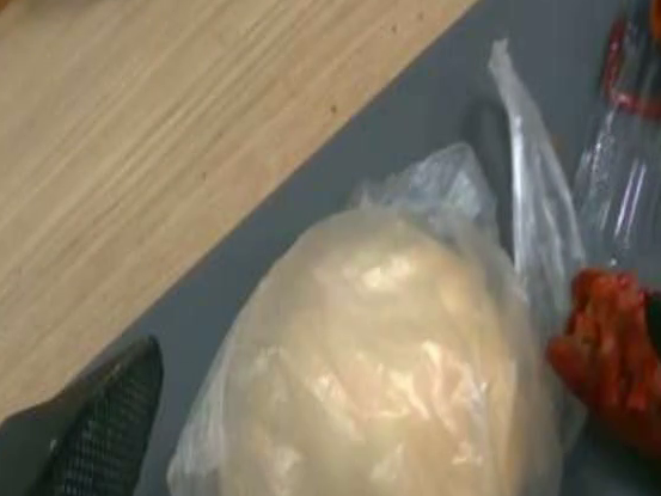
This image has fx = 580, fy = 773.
The estimated depth of the spot at 484,228 from the camera is 16.9 centimetres.
The estimated depth of the spot at 641,159 from the camera is 16.4 centimetres.
The estimated depth of the spot at 250,245 from the camera is 21.0 centimetres.
The estimated depth of the spot at 61,28 from the camera is 30.3 centimetres.
The estimated depth of the spot at 101,63 from the camera is 28.1 centimetres.
